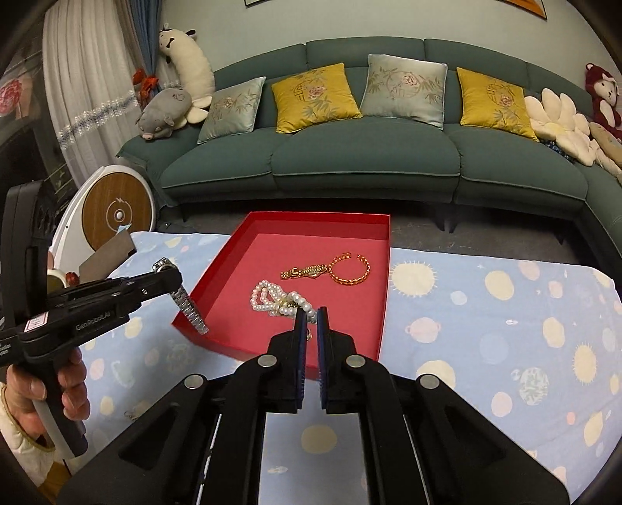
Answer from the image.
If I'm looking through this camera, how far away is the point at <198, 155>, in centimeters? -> Approximately 104.5 centimeters
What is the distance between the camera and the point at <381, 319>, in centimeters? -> Approximately 26.9 centimeters
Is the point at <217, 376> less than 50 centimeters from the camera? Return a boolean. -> True
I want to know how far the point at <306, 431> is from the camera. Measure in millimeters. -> Approximately 186 millimeters
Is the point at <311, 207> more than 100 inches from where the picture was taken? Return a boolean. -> False
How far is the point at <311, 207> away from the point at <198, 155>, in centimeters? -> Approximately 65.5 centimeters
